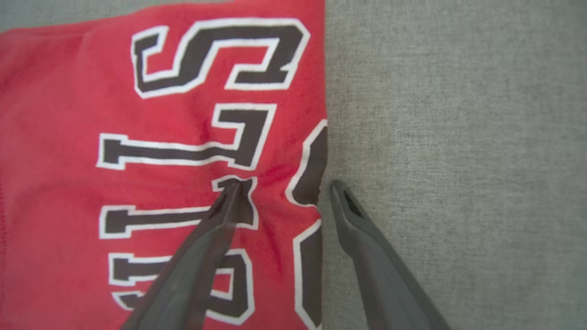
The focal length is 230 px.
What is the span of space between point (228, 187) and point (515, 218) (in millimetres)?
120

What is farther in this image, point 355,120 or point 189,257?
point 355,120

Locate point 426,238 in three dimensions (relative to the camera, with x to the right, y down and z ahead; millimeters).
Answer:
(56, 24, 93)

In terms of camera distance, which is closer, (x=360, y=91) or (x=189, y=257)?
(x=189, y=257)

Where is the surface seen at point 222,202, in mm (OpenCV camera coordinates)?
(-30, 9, 94)

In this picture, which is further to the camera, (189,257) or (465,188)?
(465,188)

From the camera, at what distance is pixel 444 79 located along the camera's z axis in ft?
0.305

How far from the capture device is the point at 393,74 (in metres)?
0.097

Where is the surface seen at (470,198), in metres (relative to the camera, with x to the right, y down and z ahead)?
(0.073, 0.007, 0.090)

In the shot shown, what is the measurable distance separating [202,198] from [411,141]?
0.095 meters

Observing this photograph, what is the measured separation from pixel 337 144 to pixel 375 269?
2.14 inches

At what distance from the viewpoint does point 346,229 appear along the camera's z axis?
0.085 metres

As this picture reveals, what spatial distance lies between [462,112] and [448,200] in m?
0.037

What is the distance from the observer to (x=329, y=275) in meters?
0.101

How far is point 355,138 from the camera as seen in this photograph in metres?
0.099

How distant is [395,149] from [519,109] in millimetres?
52

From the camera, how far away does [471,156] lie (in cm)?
9.0

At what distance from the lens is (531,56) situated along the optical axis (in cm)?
8.7

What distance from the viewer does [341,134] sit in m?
0.100

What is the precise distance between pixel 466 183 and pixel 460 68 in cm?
4.8

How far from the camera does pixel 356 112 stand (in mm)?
99
